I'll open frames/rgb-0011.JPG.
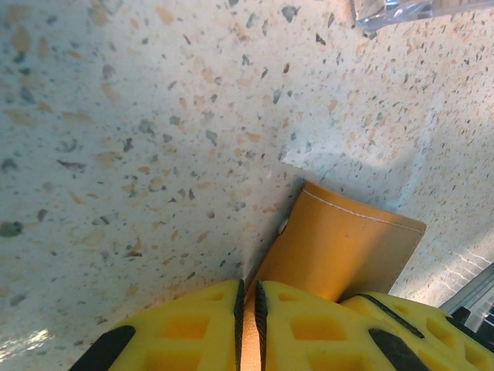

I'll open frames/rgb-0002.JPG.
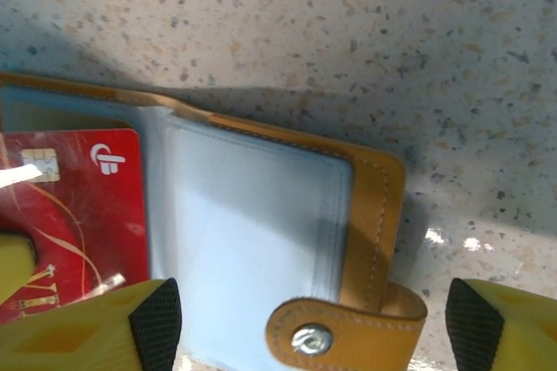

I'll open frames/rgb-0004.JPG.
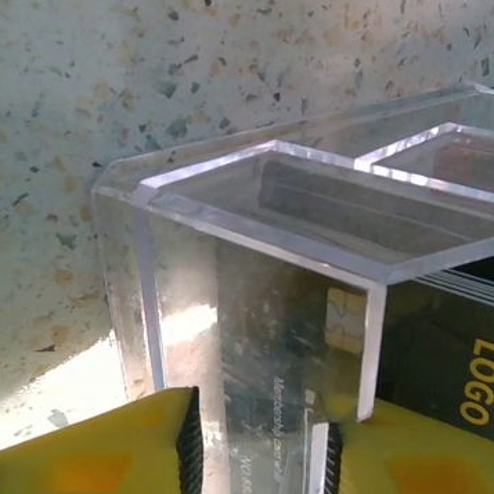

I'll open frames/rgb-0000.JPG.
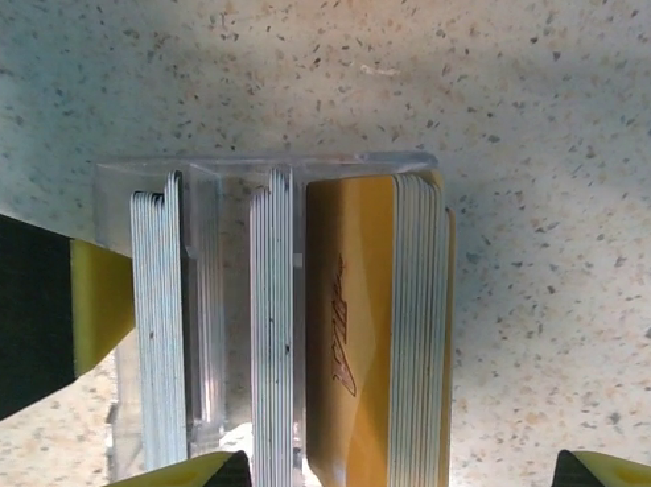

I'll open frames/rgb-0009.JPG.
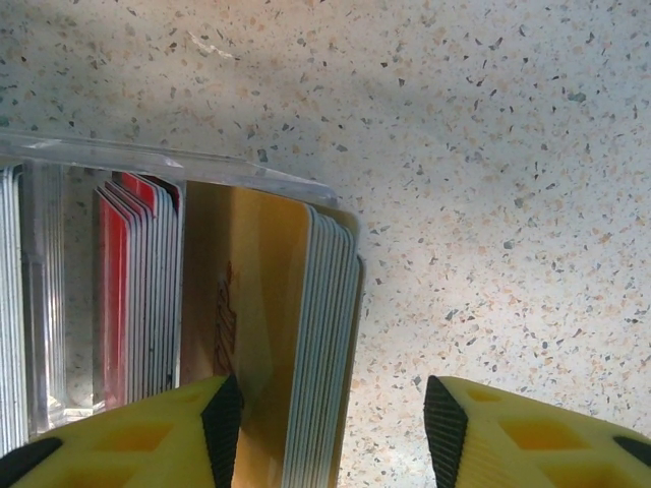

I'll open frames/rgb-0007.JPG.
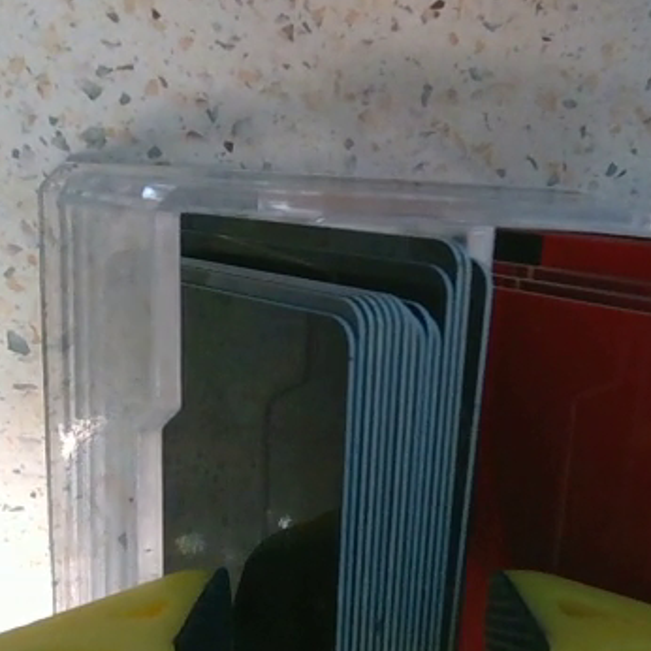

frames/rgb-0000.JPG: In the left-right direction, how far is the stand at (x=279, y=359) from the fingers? Left by 29 millimetres.
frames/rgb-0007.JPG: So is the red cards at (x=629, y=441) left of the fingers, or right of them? Right.
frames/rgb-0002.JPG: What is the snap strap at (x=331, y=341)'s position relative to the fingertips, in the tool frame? Right by 5 millimetres, down by 17 millimetres, forward by 1 millimetre.
